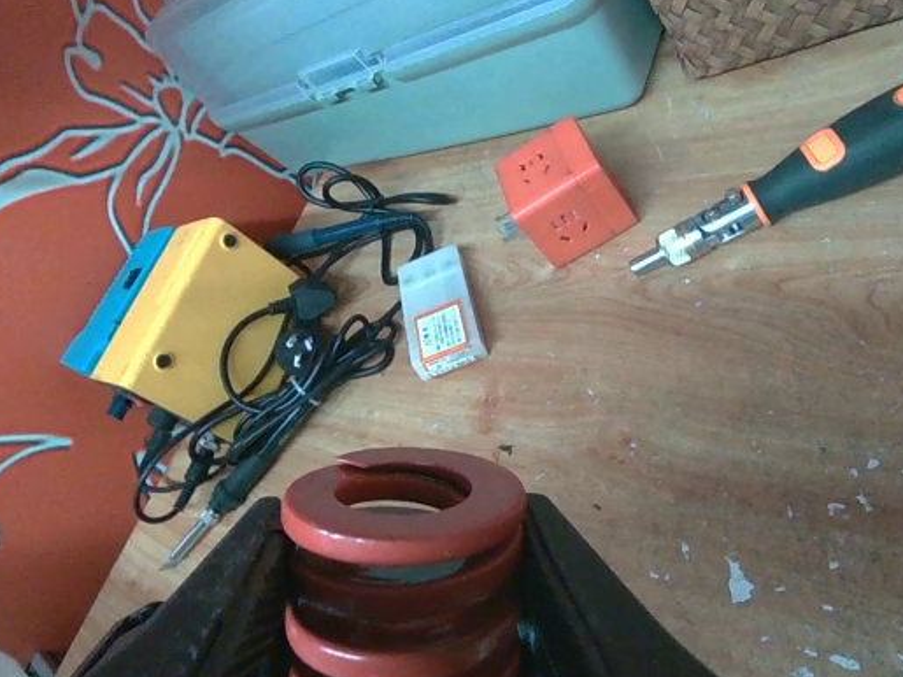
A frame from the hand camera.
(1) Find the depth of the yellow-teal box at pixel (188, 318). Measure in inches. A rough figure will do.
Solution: 20 in.
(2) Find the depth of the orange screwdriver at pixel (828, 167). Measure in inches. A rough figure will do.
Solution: 13 in.
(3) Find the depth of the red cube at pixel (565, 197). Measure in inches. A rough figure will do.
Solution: 16 in.
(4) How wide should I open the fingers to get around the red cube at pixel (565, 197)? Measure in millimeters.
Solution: 59 mm.
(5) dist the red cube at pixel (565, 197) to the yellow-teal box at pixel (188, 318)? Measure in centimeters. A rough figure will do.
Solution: 28 cm.
